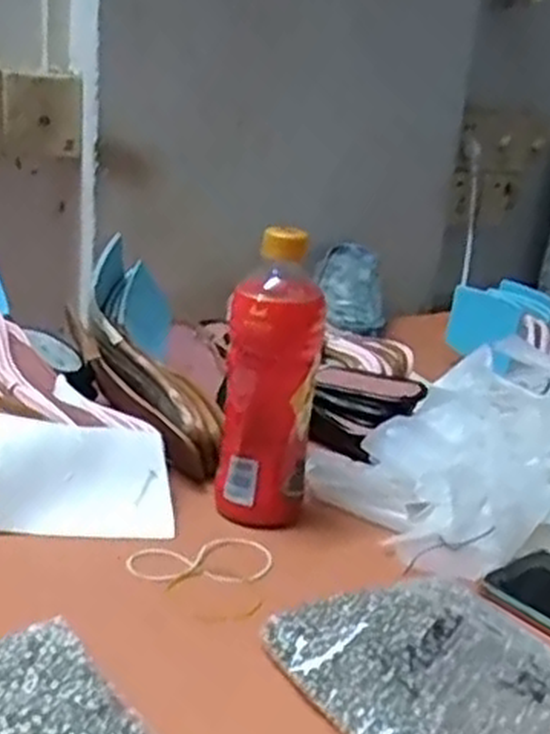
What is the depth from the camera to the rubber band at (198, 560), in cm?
57.1
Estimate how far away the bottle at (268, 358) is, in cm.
61.8
